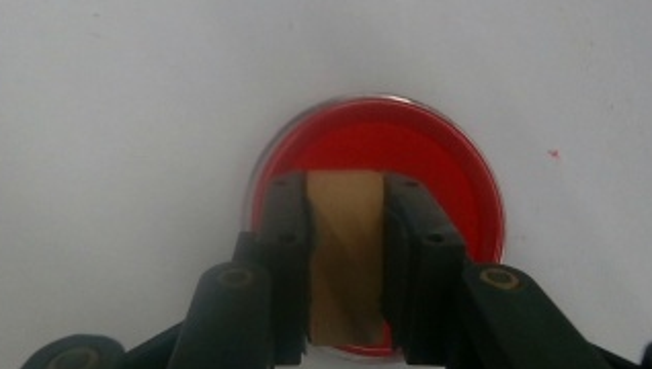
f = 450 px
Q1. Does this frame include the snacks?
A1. No

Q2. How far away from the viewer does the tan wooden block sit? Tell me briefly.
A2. Its depth is about 9.6 cm.

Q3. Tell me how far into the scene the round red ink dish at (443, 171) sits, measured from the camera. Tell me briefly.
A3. The depth is 14.1 cm.

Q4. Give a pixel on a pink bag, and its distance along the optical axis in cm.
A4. I don't see the pink bag anywhere in the frame.

